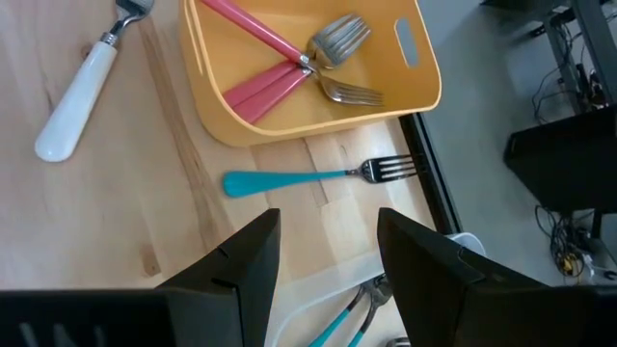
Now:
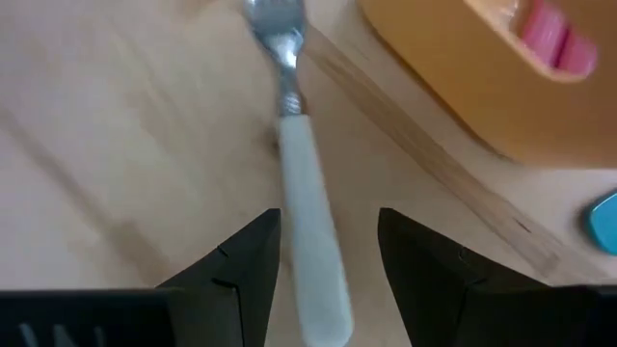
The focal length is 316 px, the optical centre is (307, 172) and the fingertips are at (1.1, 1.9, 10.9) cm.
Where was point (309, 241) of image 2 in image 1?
[74, 102]
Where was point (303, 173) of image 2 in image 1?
[93, 72]
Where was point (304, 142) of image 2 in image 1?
[104, 60]
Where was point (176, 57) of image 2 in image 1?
out of view
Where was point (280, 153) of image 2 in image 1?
[86, 57]
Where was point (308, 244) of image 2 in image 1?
[73, 103]
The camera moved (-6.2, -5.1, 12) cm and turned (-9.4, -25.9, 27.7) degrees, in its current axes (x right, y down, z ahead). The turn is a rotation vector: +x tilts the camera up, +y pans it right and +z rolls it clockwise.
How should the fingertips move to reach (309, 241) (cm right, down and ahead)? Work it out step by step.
Same point in image 1: (74, 102)
Lens distortion: small
With the camera's turn undone = (74, 102) rotated by (9.4, 25.9, -27.7) degrees = (227, 134)
Disparity in y = 134 - 241 = -107 px
Pixels from centre = 134 - 172 = -38 px
Depth = (focal length * move down - pixels from centre * move ahead) / disparity = (316 * (-5.1) - (-38) * 12) / (-107) = (-1611.6 - (-456)) / (-107) = -1155.6 / (-107) = 10.8 cm
Right of the camera = (x - centre x) * depth / focal length = (309 - 307) * 10.8 / 316 = 0.1 cm
Down from the camera = (y - centre y) * depth / focal length = (241 - 172) * 10.8 / 316 = 2.4 cm
From the fingertips = (right, down, depth) - fingertips = (0.1, 2.4, 10.8) - (1.1, 1.9, 10.9) = (-1.0, 0.5, -0.1) cm
Would closing now pinch that exact spot? yes
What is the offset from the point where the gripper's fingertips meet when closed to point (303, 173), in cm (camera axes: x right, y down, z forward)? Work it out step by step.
Same point in image 1: (93, 72)
Lens distortion: small
With the camera's turn undone = (93, 72) rotated by (9.4, 25.9, -27.7) degrees = (225, 104)
Disparity in x = 225 - 303 = -78 px
Pixels from centre = 225 - 307 = -82 px
Depth = (focal length * move right - pixels from centre * move ahead) / disparity = (316 * (-6.2) - (-82) * 12) / (-78) = (-1959.2 - (-984)) / (-78) = -975.2 / (-78) = 12.5 cm
Right of the camera = (x - centre x) * depth / focal length = (303 - 307) * 12.5 / 316 = -0.2 cm
Down from the camera = (y - centre y) * depth / focal length = (173 - 172) * 12.5 / 316 = 0.0 cm
From the fingertips = (right, down, depth) - fingertips = (-0.2, 0.0, 12.5) - (1.1, 1.9, 10.9) = (-1.3, -1.9, 1.6) cm
Would closing now pinch that exact spot? no
